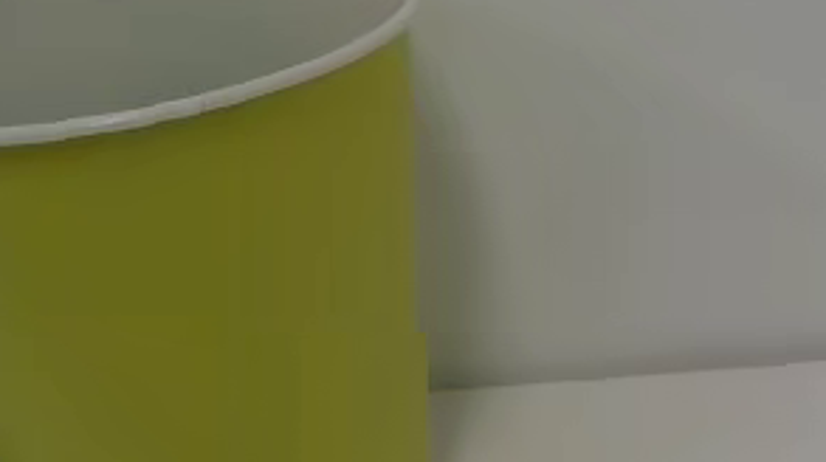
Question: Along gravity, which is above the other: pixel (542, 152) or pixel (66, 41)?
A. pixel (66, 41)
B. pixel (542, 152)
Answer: A

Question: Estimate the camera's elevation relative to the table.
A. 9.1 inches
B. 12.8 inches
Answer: B

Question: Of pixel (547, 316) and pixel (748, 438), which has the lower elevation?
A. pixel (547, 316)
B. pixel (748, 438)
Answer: B

